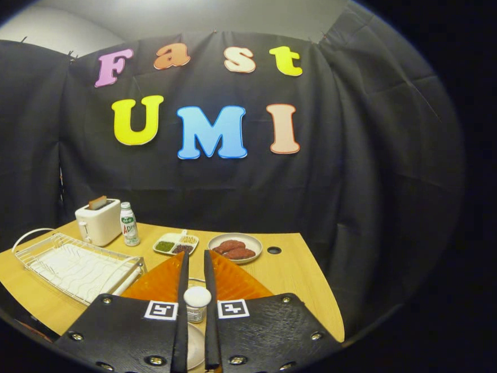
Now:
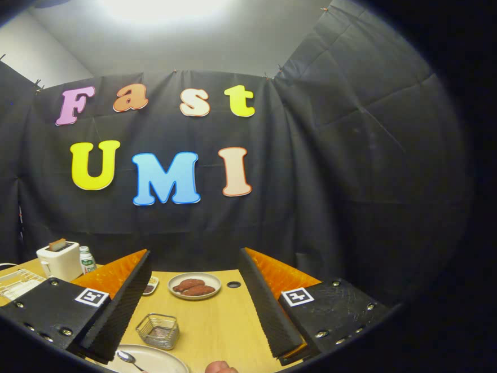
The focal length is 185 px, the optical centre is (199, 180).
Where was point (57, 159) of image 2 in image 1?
[98, 118]
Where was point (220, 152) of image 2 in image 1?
[268, 108]
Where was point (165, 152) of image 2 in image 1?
[210, 106]
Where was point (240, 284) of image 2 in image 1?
[280, 250]
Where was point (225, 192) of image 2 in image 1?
[273, 148]
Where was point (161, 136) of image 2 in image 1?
[206, 91]
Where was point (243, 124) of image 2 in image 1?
[291, 84]
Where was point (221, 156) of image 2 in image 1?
[269, 111]
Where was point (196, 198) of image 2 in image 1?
[243, 153]
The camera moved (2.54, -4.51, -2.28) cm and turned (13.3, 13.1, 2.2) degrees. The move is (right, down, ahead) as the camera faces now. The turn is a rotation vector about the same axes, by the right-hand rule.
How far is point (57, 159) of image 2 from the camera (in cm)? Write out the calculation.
Match in image 1: (98, 118)
Lens distortion: too large to triangulate
Depth ≈ 84.3 cm
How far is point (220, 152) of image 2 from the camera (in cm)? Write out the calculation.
Match in image 1: (268, 108)
Lens distortion: too large to triangulate
Depth ≈ 99.4 cm
